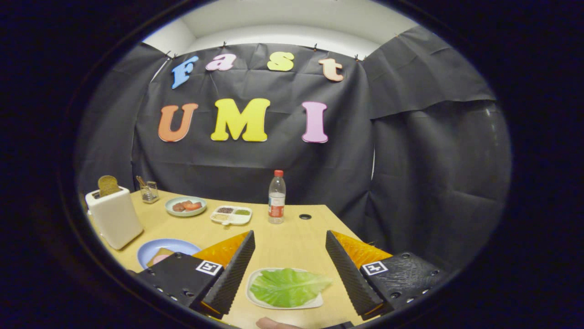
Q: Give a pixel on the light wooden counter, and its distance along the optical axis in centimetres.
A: <292, 242>, 41 cm
